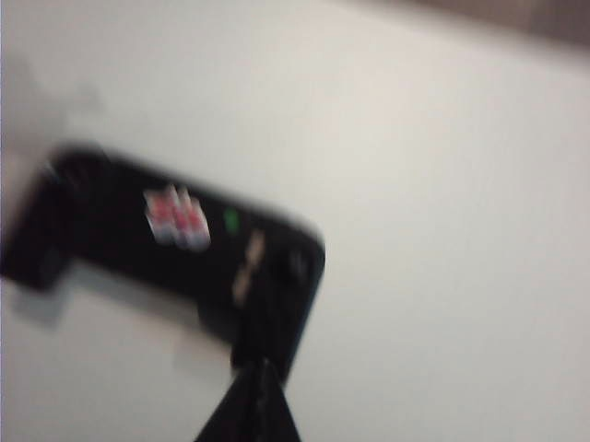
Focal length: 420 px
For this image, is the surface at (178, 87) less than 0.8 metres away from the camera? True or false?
true
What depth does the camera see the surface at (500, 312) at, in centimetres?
approx. 31.2 centimetres
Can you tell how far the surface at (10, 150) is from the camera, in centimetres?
approx. 34.3 centimetres
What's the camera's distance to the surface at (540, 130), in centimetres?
approx. 33.2 centimetres
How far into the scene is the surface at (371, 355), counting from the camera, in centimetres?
approx. 30.9 centimetres
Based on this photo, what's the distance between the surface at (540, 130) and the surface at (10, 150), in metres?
approx. 0.426 metres
